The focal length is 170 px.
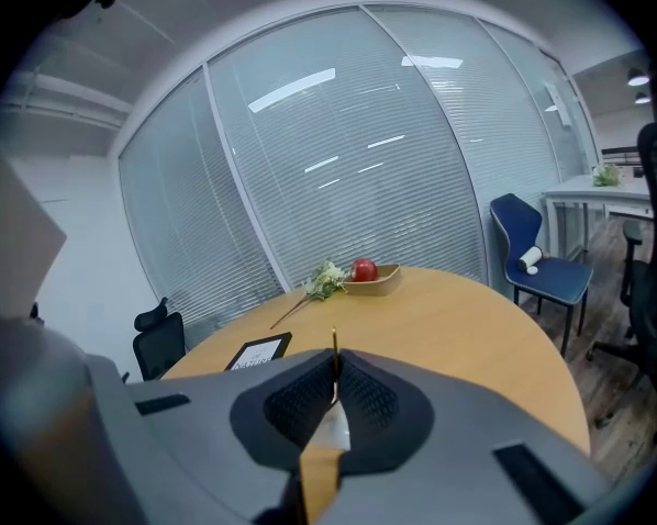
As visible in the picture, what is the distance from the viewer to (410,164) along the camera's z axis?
2.166ft

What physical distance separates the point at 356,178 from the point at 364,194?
0.08m

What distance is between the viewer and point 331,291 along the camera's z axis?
554 millimetres

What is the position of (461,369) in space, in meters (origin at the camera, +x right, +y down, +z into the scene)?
(0.161, 0.130, 0.145)

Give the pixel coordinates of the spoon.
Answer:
(335, 345)

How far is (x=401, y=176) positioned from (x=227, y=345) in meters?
0.96

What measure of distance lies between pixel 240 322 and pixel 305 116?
988 mm

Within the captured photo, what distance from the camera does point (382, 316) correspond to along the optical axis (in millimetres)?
326

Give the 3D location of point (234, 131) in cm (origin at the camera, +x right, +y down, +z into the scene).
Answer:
(-49.3, -68.6, 67.9)

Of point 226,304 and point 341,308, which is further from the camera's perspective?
point 226,304

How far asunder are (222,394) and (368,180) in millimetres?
805

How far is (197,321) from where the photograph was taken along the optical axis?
97.9 centimetres

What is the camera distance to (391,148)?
0.65m

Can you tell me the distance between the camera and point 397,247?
75.6 centimetres

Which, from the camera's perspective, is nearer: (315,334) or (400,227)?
(315,334)

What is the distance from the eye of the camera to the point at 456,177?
647mm

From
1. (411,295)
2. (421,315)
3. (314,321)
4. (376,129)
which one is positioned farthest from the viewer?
(376,129)

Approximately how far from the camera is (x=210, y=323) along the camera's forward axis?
3.181ft
